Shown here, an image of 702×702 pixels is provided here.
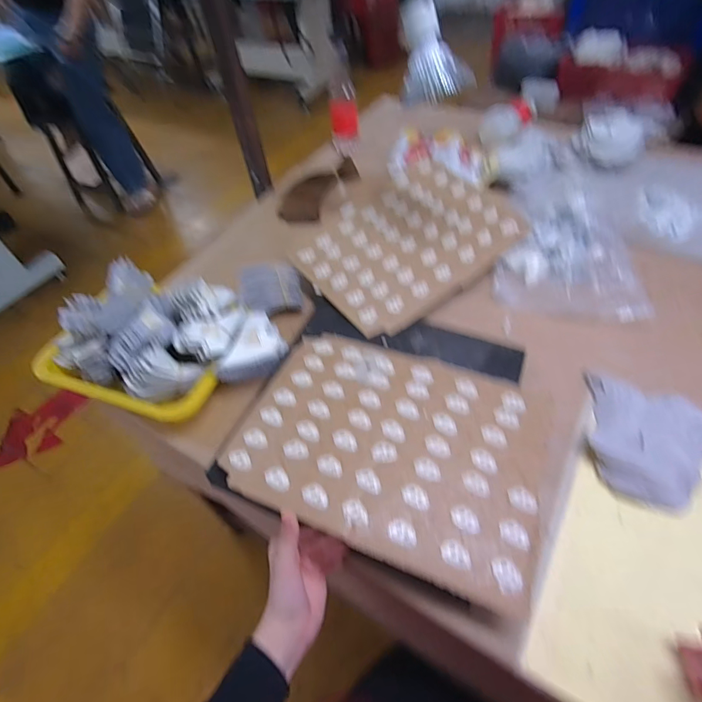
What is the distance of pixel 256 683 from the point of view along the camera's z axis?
1.221 ft

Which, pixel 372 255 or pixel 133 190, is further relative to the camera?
pixel 133 190

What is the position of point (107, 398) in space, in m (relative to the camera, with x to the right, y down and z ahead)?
(-0.301, 0.058, 0.520)

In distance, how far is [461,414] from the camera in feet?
1.571

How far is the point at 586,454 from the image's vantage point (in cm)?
46.6

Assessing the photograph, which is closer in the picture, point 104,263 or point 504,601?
point 504,601

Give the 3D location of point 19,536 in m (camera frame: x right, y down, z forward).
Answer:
(-0.893, 0.500, 1.132)

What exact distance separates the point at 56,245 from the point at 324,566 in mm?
1939

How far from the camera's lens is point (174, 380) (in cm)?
52.6

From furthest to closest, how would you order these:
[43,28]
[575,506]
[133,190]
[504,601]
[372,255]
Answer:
[133,190] > [43,28] > [372,255] > [575,506] > [504,601]

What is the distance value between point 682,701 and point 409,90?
0.649m

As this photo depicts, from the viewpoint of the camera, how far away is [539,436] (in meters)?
0.466

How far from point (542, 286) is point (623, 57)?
2282 millimetres

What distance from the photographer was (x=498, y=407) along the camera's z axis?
1.587ft

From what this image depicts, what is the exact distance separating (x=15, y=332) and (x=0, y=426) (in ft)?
1.366

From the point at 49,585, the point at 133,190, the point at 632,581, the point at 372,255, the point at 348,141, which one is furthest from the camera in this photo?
the point at 133,190

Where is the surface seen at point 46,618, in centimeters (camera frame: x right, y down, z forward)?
(-73.9, 64.8, 102.0)

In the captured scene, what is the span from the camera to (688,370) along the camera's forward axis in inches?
20.66

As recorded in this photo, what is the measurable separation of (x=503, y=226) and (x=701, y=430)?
1.214ft

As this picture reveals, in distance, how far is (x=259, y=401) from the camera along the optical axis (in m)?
0.507

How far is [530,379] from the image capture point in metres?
0.523

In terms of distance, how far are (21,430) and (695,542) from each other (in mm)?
1667

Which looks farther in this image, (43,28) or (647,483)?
(43,28)
